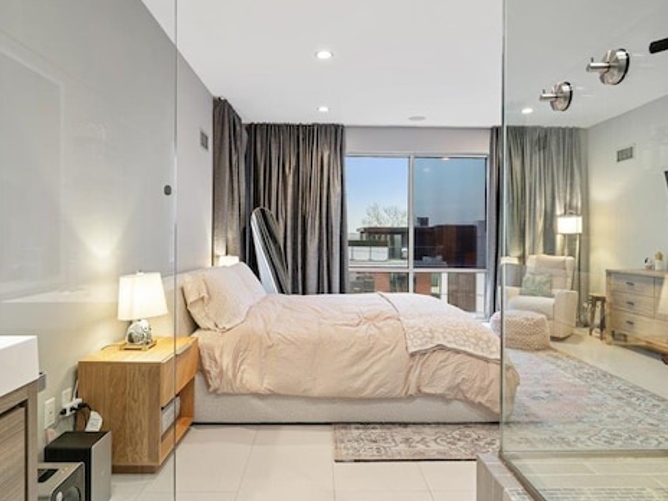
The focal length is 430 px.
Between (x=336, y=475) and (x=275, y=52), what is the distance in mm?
2851

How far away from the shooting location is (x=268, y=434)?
266 centimetres

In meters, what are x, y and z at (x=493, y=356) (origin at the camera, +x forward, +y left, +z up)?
(2.67, -0.98, -0.65)

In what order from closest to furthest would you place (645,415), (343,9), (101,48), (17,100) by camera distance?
(645,415) → (17,100) → (101,48) → (343,9)

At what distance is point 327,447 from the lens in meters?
2.50

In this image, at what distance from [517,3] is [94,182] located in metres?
1.73

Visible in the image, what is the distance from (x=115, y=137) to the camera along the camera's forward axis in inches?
75.2

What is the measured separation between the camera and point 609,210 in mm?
1137

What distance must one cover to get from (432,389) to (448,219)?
3453mm

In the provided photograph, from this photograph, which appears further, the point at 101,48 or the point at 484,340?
the point at 484,340

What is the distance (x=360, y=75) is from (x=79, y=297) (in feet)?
9.39

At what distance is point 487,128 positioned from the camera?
219 inches

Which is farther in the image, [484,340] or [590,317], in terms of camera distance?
[484,340]

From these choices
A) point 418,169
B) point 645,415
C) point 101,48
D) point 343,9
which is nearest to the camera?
point 645,415

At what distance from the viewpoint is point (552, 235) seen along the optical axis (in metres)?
1.31

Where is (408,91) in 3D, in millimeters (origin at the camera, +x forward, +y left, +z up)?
(4086, -710, 1525)

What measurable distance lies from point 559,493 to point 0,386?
1.30 m

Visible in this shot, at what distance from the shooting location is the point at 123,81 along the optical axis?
1.94 m

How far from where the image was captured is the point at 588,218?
1.20m

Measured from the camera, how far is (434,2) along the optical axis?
2516 mm

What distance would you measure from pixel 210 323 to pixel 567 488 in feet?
7.26

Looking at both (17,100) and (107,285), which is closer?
(17,100)

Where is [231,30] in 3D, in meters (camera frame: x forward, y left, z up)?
(2.87, 0.70, 1.48)
